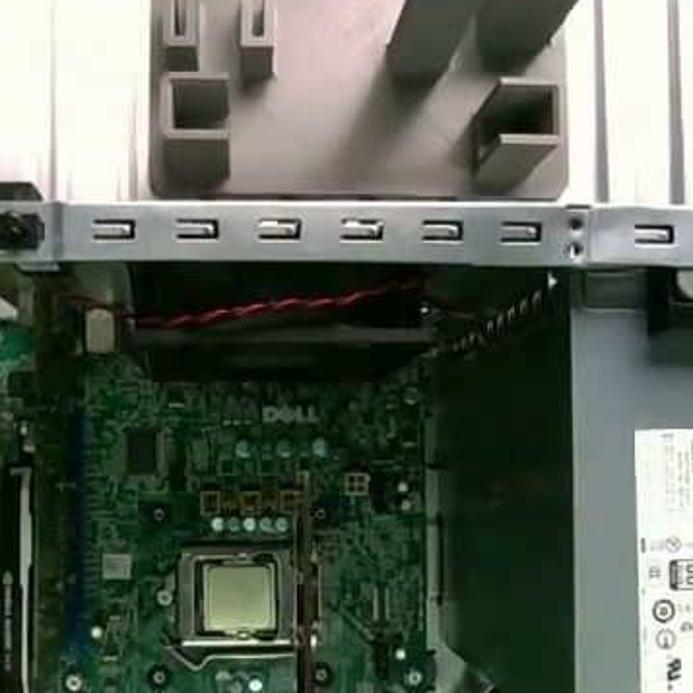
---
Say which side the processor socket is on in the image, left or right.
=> left
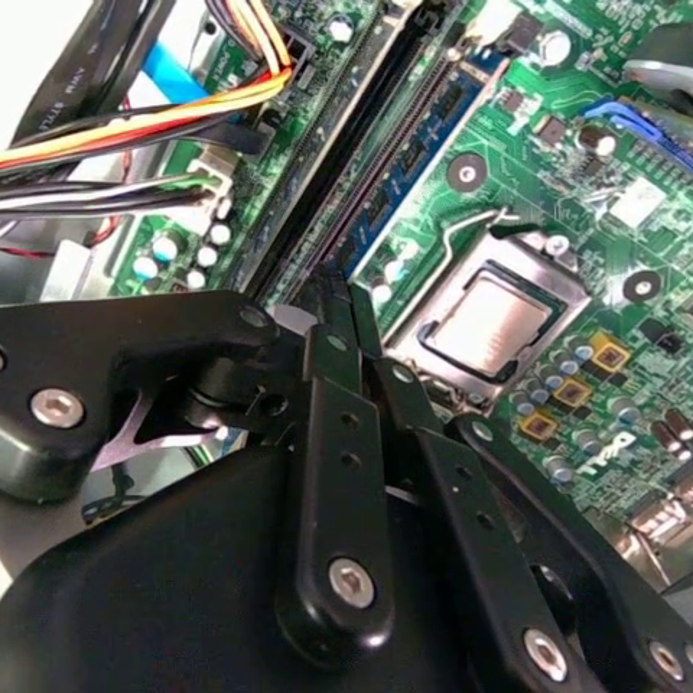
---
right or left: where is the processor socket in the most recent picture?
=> right
